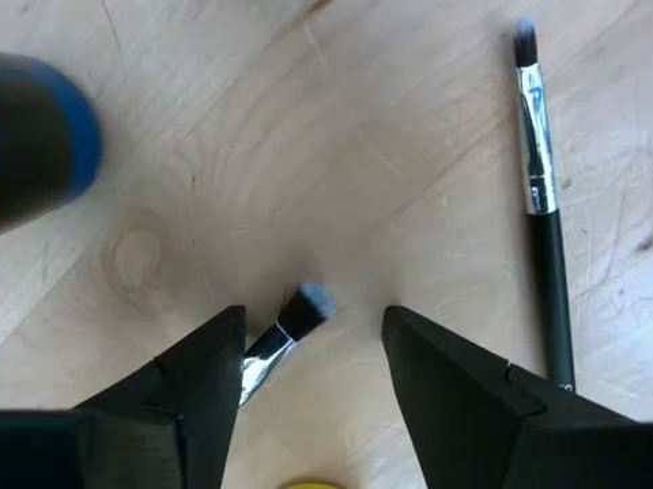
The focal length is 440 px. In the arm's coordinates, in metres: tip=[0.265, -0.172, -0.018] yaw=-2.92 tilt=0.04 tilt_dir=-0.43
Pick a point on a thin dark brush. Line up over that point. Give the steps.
Thin dark brush: pixel (295, 315)
Where the gripper would land: (315, 325)
Offset right in the image ≈ -0.004 m
Offset up in the image ≈ 0.004 m
Image right, in the arm's axes = (cos(yaw), sin(yaw)) = (cos(-2.92), sin(-2.92)) = (-0.976, -0.220)
Image up, in the arm's axes = (-sin(yaw), cos(yaw)) = (0.220, -0.976)
Move = offset right × image right + offset up × image up = -0.004 × (-0.976, -0.220) + 0.004 × (0.220, -0.976) = (0.005, -0.003) m
New position = tip + move = (0.265, -0.172) + (0.005, -0.003) = (0.270, -0.175) m
Distance to move = √(0.005² + (-0.003)²) = 0.006 m
Lined up to begin with (within 0.02 m)? 0.006 < 0.02, so yes
